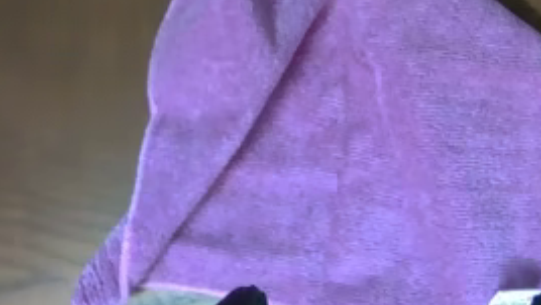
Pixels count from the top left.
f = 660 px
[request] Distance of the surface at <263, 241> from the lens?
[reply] The surface at <263, 241> sits about 335 mm away.
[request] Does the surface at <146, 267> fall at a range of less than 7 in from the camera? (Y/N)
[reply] N
